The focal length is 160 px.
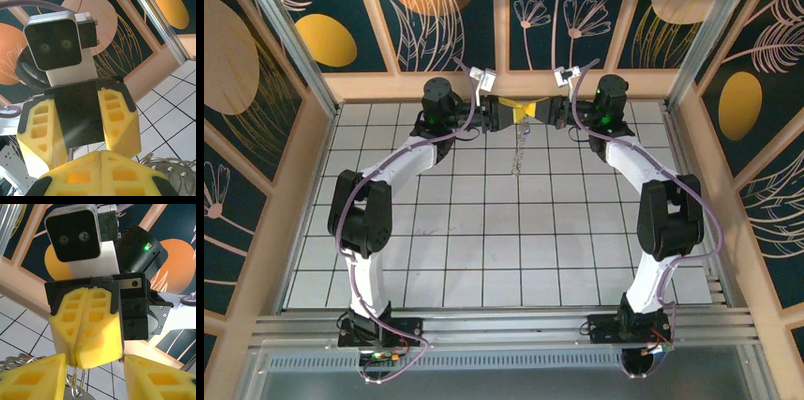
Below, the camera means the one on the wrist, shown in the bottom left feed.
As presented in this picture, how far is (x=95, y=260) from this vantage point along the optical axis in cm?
15.9

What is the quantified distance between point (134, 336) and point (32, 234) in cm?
59.5

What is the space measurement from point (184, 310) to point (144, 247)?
0.134 m

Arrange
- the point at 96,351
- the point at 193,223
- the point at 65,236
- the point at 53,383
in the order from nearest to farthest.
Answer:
the point at 53,383 < the point at 96,351 < the point at 65,236 < the point at 193,223

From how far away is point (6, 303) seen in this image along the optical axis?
57.8 cm

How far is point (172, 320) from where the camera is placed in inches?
10.66

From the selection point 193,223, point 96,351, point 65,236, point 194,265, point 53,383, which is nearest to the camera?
point 53,383

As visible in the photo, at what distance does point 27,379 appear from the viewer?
7.1 centimetres

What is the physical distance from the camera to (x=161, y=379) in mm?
73

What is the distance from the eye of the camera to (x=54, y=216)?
0.421 ft

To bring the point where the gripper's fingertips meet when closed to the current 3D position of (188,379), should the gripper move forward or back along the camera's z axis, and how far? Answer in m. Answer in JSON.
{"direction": "back", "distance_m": 0.029}

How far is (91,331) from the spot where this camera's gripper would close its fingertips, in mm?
17

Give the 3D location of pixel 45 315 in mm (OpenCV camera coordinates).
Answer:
(-231, 59, 709)

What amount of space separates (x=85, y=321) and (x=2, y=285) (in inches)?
27.71

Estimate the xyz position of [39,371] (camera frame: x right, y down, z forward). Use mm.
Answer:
(-26, 31, 70)

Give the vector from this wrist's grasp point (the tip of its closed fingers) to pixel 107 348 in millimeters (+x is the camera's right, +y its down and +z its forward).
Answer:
(7, -6, 6)

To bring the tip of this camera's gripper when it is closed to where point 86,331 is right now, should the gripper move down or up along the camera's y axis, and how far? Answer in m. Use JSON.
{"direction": "up", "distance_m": 0.017}

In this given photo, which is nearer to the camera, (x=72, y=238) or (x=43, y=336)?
(x=72, y=238)

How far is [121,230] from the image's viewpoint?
593 mm

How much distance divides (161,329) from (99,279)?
0.547ft

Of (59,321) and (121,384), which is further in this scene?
(121,384)

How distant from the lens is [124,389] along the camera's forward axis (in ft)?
1.896

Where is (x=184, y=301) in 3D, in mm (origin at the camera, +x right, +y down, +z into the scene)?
(147, -1, 279)

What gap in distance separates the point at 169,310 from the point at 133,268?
0.311 feet

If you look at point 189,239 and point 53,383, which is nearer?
point 53,383

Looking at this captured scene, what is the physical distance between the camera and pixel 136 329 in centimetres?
16.6

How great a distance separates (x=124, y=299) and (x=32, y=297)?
2.027 ft
